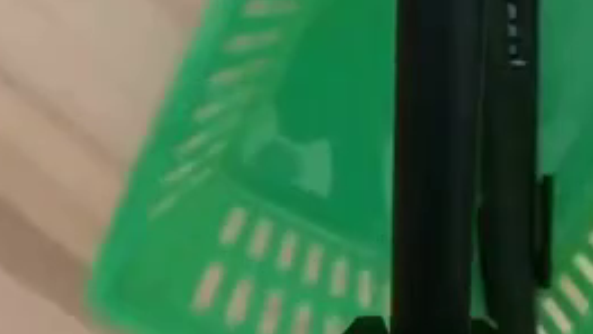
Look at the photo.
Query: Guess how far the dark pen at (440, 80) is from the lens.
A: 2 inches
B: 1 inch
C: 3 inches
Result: C
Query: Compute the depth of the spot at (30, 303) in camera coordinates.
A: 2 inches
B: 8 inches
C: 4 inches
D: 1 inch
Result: B
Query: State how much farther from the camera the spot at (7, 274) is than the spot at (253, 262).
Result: 1 inch
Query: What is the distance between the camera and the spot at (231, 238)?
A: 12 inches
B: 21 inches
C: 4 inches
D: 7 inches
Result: D
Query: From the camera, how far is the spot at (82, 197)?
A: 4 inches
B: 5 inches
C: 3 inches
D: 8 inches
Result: D
